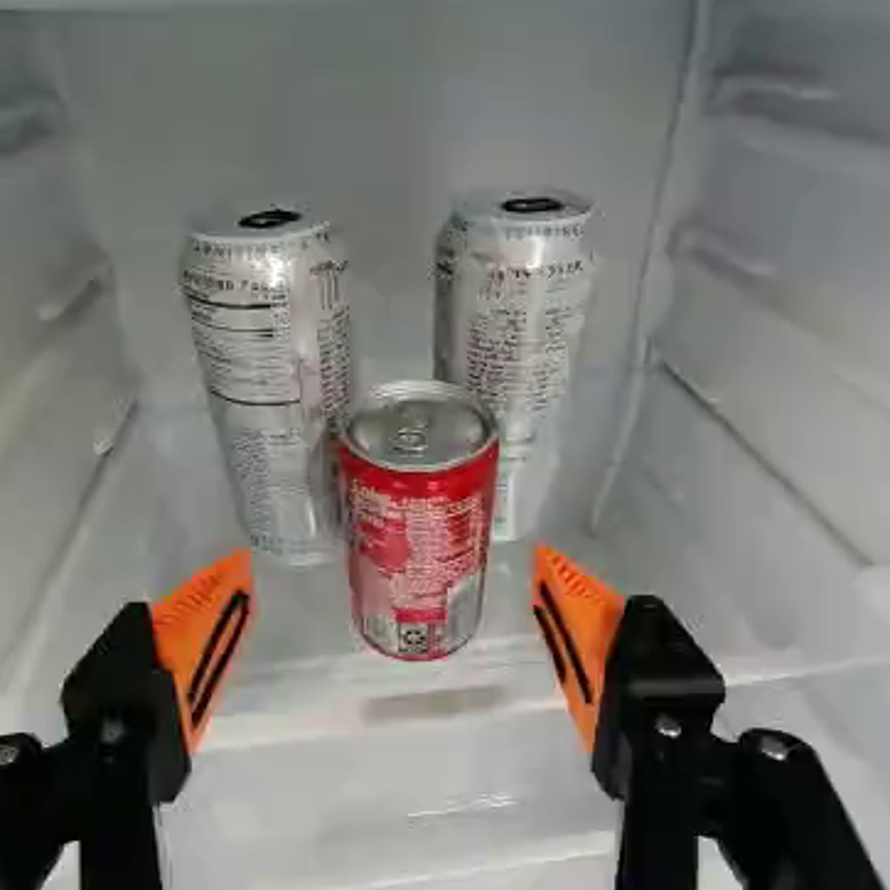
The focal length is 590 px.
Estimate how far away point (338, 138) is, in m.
0.345
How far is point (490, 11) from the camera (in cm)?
31.7
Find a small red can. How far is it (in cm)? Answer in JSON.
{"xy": [421, 443], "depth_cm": 19.6}
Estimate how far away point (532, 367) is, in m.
0.231
